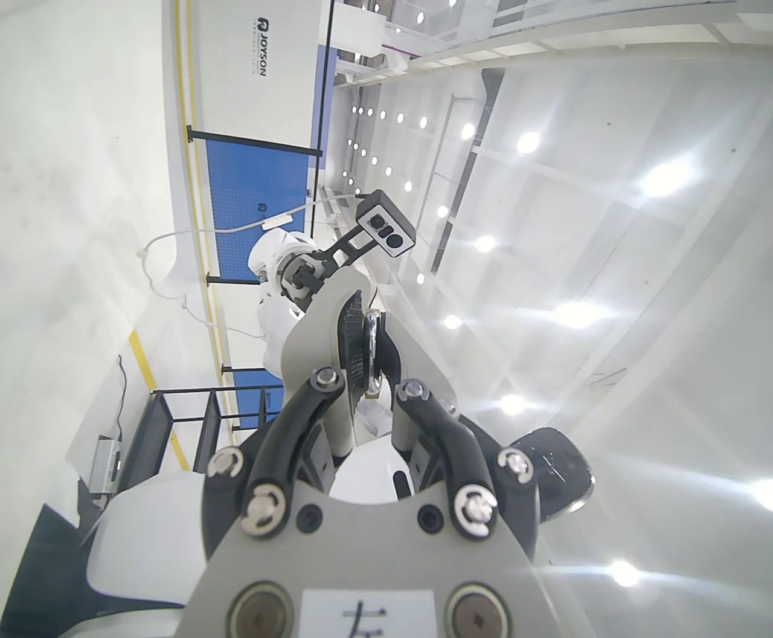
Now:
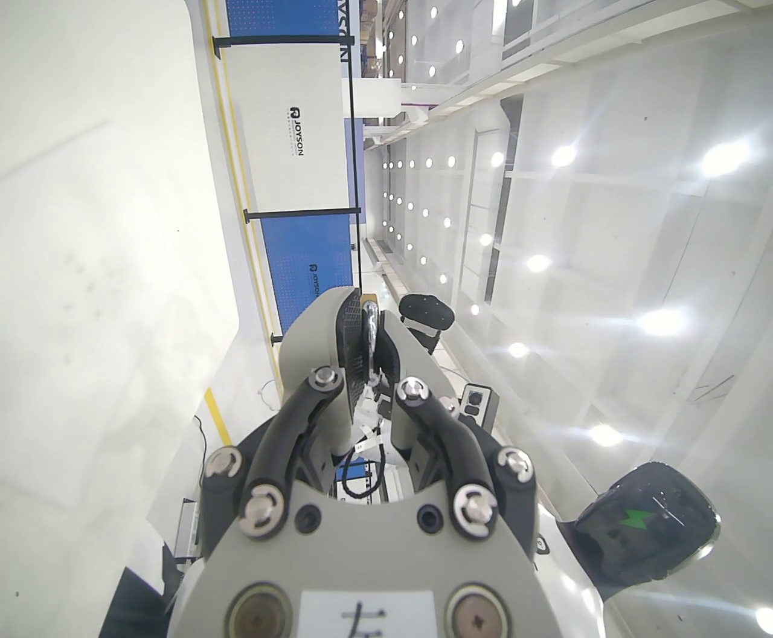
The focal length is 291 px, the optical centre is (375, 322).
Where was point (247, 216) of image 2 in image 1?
[191, 134]
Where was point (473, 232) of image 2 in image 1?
[431, 201]
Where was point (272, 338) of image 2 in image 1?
[207, 278]
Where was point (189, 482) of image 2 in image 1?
[106, 420]
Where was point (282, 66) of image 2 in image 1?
out of view
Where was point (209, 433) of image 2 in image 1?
[130, 371]
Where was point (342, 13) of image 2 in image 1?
out of view
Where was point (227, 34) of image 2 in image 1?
out of view
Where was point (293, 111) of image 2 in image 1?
[261, 22]
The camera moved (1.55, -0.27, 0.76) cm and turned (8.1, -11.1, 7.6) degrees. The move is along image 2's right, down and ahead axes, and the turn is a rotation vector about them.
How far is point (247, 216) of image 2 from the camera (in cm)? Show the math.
Same point in image 1: (191, 134)
Lens distortion: too large to triangulate
Depth ≈ 304.6 cm
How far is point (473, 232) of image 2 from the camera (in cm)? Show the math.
Same point in image 1: (431, 201)
Lens distortion: small
Without the rotation = (431, 201) rotated by (-8.1, 11.1, -7.6) degrees = (474, 232)
Shift in x = 474 - 473 = 1 px, too small to triangulate
Depth ≈ 947.7 cm
